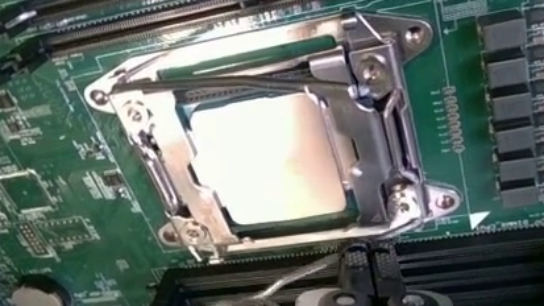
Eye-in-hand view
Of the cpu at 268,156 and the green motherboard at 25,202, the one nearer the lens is the cpu.
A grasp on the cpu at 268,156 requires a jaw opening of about 4.4 cm.
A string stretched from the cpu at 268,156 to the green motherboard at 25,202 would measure 9.7 cm.
